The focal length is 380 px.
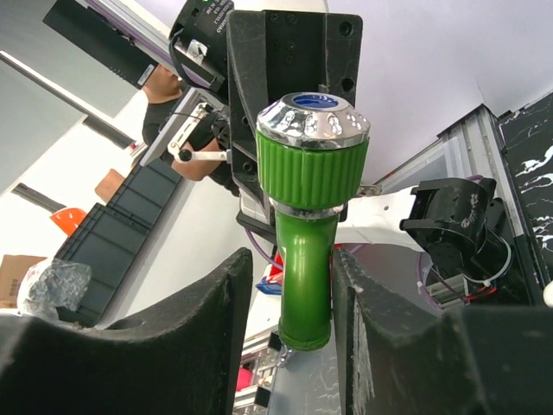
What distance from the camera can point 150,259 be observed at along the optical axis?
7.226 ft

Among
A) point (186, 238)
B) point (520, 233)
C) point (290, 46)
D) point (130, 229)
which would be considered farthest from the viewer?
point (186, 238)

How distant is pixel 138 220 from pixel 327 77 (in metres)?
2.202

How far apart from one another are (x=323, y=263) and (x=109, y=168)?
271.1 cm

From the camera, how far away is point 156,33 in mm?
622

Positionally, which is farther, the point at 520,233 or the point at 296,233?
the point at 520,233

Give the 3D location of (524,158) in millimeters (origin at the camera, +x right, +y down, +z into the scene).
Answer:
(346, -69, 492)

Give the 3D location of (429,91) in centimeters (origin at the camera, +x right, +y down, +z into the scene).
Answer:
(26.5, -20.1, 62.5)

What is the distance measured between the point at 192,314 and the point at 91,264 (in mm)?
2164

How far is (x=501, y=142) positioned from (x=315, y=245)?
548 millimetres

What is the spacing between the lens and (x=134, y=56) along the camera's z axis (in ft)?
2.730

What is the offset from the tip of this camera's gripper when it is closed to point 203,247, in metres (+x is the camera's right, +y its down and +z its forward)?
(-0.454, 0.231, 2.230)

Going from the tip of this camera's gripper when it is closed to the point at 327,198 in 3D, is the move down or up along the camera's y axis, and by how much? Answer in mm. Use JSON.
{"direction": "up", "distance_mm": 22}

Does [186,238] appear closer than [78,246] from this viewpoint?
No

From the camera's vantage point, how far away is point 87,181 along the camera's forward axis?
2.484 meters

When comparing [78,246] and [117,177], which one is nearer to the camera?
[78,246]

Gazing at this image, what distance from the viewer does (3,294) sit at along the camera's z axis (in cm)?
199.8

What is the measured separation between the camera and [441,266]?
407 millimetres

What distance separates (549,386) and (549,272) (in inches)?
17.64

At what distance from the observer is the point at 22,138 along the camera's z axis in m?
2.414

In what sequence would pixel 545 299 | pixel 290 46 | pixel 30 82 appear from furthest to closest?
pixel 30 82 → pixel 545 299 → pixel 290 46

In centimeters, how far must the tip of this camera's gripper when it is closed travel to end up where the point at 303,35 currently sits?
13.5

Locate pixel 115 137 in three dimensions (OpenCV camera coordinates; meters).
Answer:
(-1.118, -0.492, 2.721)

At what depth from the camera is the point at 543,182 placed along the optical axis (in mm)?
442

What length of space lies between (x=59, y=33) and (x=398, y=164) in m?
0.742

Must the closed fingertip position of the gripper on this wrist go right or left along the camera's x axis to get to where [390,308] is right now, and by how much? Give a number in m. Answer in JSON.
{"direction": "right", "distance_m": 0.020}

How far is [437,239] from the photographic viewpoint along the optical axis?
0.373 m
